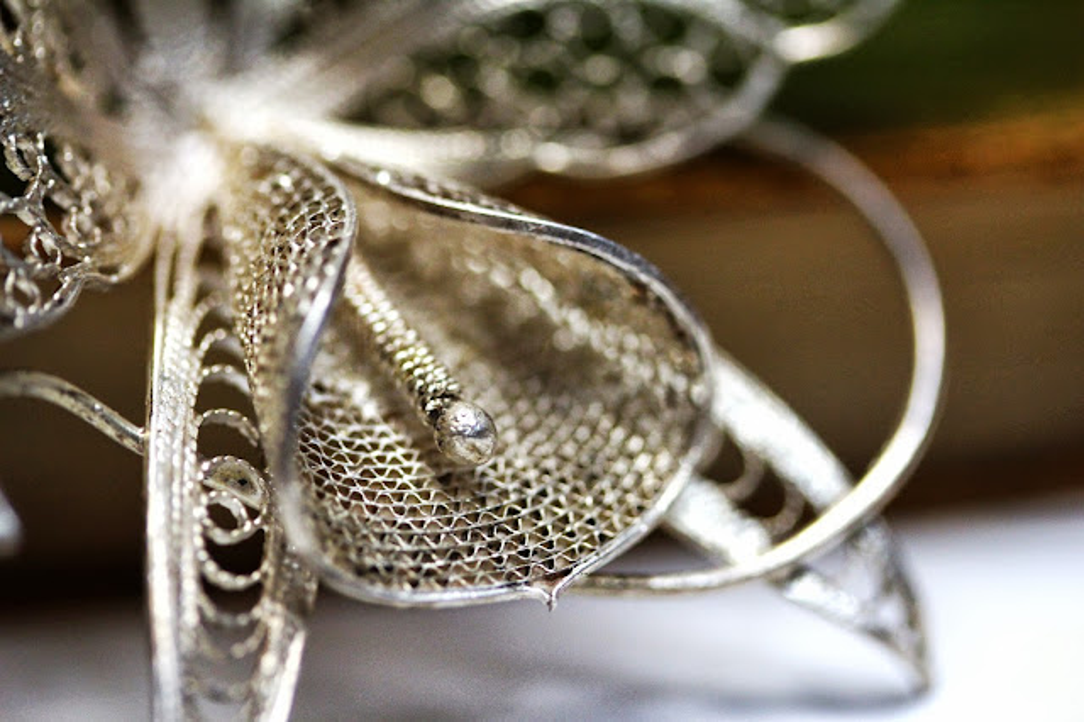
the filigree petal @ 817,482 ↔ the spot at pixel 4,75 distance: 2.6 cm
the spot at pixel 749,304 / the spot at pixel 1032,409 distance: 1.2 cm
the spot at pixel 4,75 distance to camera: 4.0 cm
